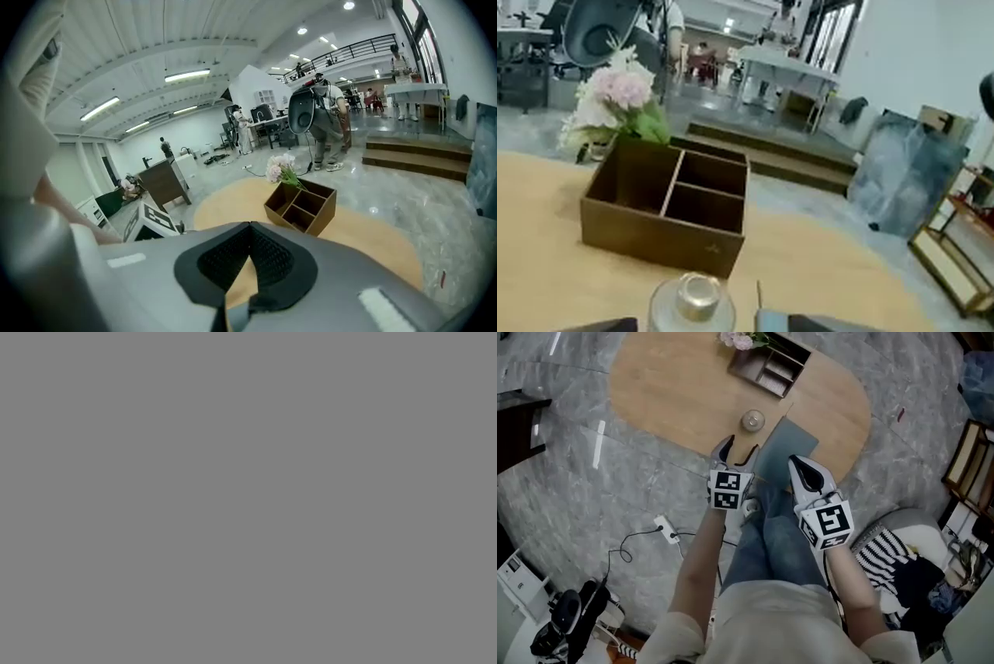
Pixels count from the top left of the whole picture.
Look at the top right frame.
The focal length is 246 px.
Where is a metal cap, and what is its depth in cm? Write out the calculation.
Location: (698, 295)
Edges: (698, 273), (698, 321)
Size in pixels = 321 - 273 = 48 px
Real size ≈ 3.2 cm
Depth = focal length * real size / size in pixels = 246 * 3.2 / 48 = 16.4 cm
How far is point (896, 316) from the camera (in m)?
0.286
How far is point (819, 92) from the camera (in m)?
2.780
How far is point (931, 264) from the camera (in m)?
1.191
